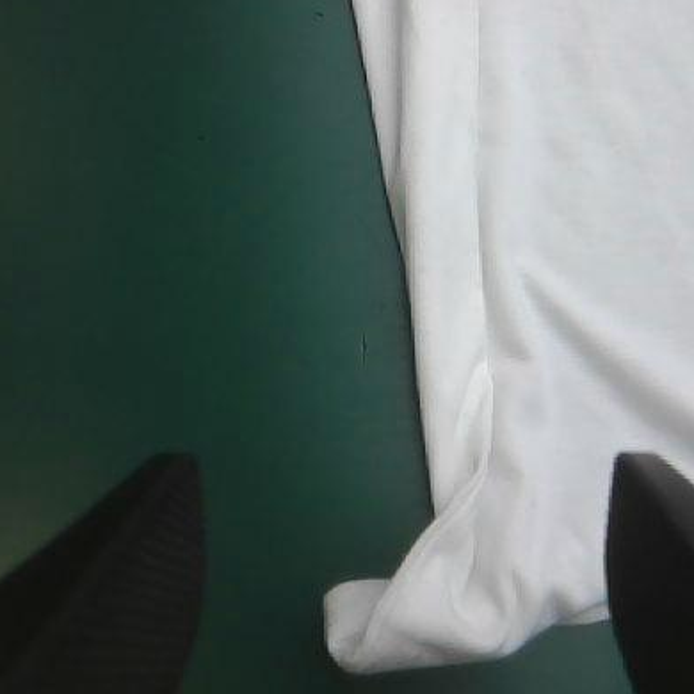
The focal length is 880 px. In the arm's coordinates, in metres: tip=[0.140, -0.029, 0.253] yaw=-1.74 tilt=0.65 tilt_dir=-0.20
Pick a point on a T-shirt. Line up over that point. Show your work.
T-shirt: at (678, 127)
Going straight down, the gripper lands at: (398, 533)
Offset right in the picture ≈ 0.111 m
Offset up in the picture ≈ 0.150 m
Picture right, in the arm's axes = (cos(yaw), sin(yaw)) = (cos(-1.74), sin(-1.74)) = (-0.168, -0.986)
Picture up, in the arm's axes = (-sin(yaw), cos(yaw)) = (0.986, -0.168)
Move = offset right × picture right + offset up × picture up = 0.111 × (-0.168, -0.986) + 0.150 × (0.986, -0.168) = (0.129, -0.135) m
New position = tip + move = (0.140, -0.029) + (0.129, -0.135) = (0.269, -0.164) m
Length of the move = √(0.129² + (-0.135)²) = 0.187 m
Lined up before moving (within 0.02 m)? 0.187 ≥ 0.02, so no
